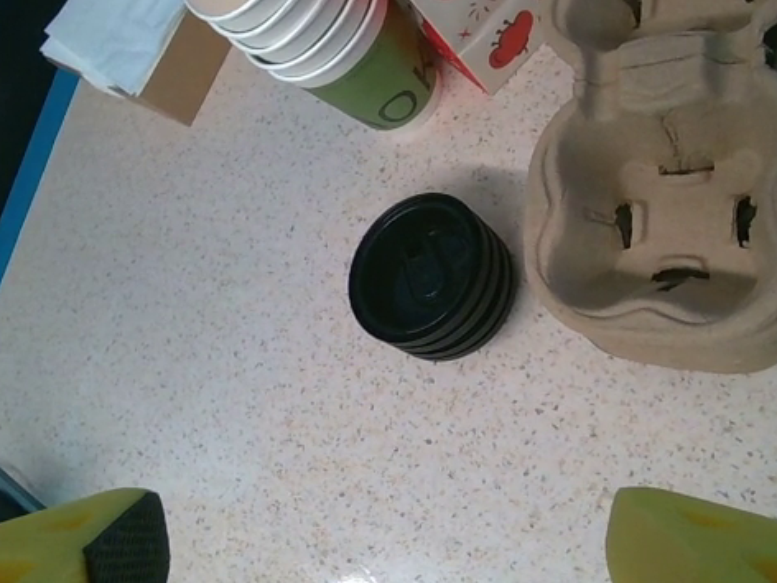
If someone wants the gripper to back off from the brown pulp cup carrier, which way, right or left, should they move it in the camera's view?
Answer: Left
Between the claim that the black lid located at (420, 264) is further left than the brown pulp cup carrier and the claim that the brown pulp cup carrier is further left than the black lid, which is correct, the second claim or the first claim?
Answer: The first claim
